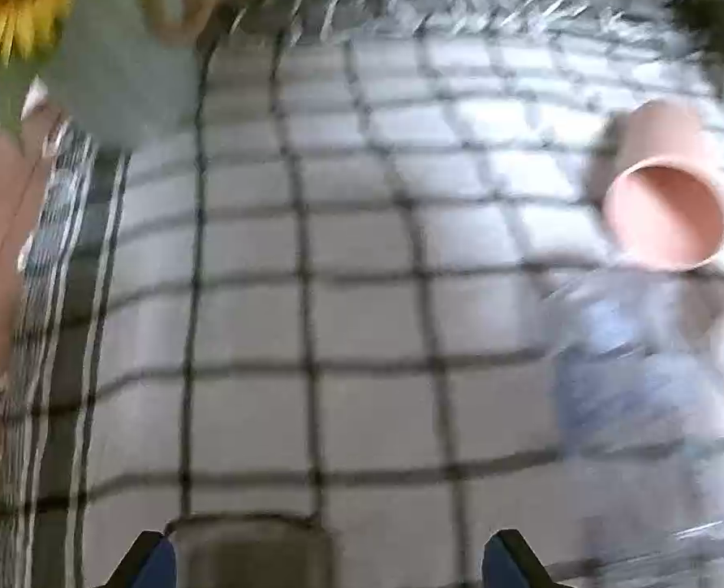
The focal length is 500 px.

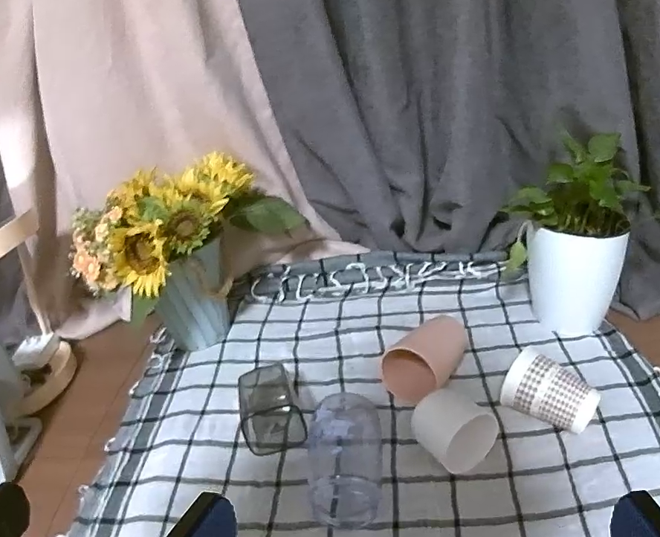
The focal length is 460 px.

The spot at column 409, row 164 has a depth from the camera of 0.67 m.
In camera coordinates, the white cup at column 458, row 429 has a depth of 0.37 m.
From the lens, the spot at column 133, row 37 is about 0.60 m away.
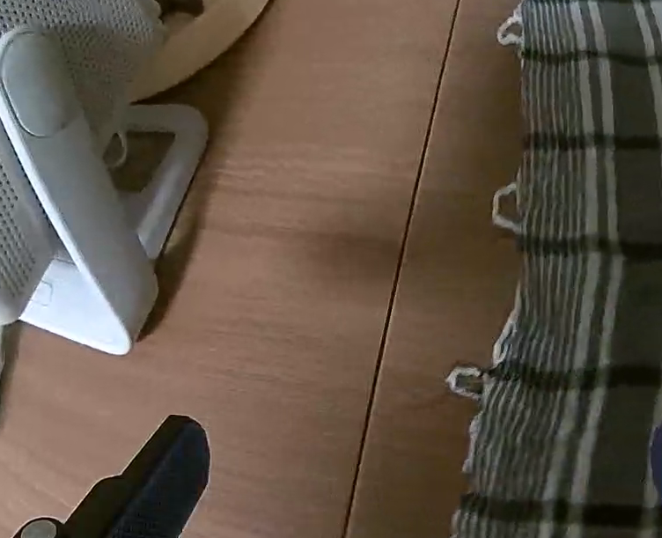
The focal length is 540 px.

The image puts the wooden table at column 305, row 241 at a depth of 0.24 m.
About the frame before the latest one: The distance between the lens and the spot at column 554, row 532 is 0.30 m.
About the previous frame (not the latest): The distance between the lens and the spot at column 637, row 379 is 0.45 m.
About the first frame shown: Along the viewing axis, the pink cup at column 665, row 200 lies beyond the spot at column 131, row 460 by 0.05 m.
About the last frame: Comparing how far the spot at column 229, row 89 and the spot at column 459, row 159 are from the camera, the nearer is the spot at column 459, row 159.
